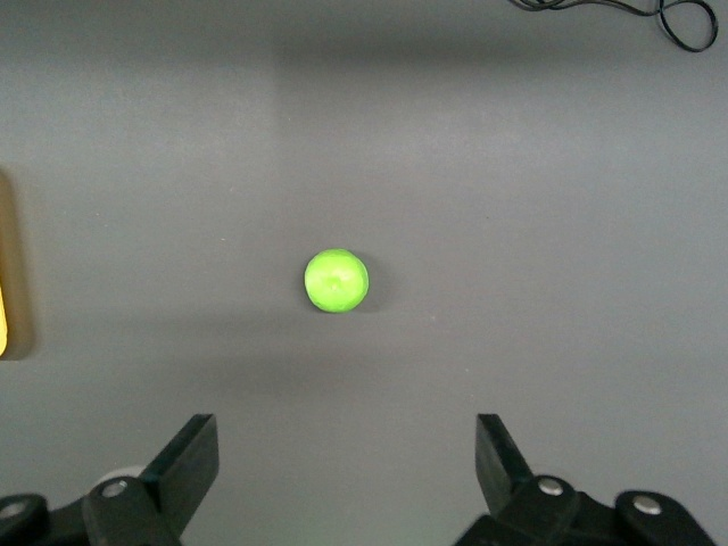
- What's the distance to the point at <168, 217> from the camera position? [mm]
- 565 mm
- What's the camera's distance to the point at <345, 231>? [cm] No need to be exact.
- 57 cm
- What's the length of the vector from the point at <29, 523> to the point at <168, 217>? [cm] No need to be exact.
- 52 cm
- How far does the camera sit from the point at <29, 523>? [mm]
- 95 mm
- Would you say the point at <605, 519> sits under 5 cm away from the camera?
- No
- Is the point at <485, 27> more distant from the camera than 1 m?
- No
